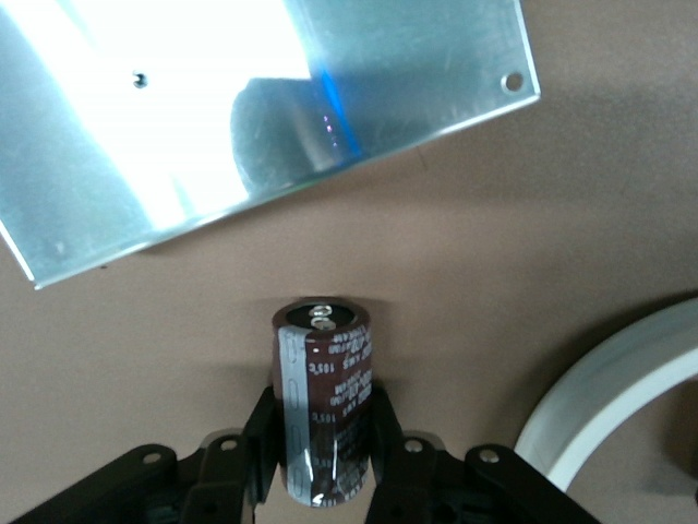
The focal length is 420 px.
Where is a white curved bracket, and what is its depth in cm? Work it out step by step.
Pixel: (650, 357)
Opposite edges: (588, 354), (637, 410)
Span in pixels = √((637 - 588)² + (410 - 354)²) = 74 px
Actual span ≈ 2.3 cm
Distance = focal length · actual span / span in pixels = 420 · 2.3 / 74 = 13.1 cm
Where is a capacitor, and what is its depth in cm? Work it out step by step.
Pixel: (323, 373)
Opposite edges: (277, 402), (369, 402)
Span in pixels = 369 - 277 = 92 px
Actual span ≈ 2.9 cm
Distance = focal length · actual span / span in pixels = 420 · 2.9 / 92 = 13.2 cm
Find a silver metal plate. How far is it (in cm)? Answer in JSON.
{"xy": [156, 119], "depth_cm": 9.4}
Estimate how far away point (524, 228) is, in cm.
13.3
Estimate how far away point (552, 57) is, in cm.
11.9
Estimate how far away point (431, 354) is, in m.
0.148
